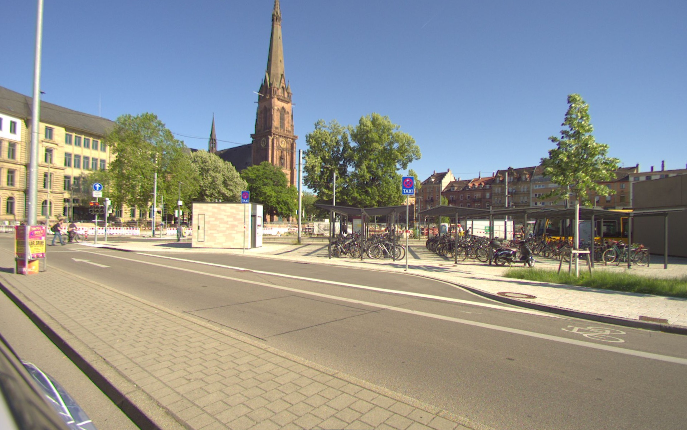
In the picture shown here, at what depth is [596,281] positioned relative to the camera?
10.1 metres

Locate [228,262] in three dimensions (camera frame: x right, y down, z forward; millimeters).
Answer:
(-4586, 1982, 14985)

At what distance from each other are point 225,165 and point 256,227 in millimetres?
57842

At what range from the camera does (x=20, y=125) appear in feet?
205

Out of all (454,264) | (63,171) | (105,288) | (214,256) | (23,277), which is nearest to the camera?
(105,288)

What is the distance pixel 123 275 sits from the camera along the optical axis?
10.5 m

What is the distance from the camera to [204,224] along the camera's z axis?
22.3 metres

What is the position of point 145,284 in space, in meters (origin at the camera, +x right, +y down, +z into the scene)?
(-4.70, 1.67, 8.68)

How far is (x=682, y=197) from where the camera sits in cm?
2018

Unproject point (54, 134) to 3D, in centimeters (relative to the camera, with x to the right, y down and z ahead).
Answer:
(-5253, -1427, 6617)

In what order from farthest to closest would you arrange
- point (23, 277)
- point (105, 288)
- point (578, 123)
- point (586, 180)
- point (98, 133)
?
point (98, 133)
point (578, 123)
point (586, 180)
point (23, 277)
point (105, 288)

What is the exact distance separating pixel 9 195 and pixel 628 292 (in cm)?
8151

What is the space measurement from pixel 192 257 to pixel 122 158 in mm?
58488

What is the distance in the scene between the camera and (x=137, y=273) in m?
10.8

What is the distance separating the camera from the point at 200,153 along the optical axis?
242 feet

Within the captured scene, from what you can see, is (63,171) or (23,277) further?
(63,171)

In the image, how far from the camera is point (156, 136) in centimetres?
6714

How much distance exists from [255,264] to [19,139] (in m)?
72.3

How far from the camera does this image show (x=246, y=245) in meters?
22.0

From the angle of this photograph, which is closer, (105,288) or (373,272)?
(105,288)

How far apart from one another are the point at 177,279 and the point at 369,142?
173 feet

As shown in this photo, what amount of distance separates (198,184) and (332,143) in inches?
1042

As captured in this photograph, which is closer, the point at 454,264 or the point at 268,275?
the point at 268,275
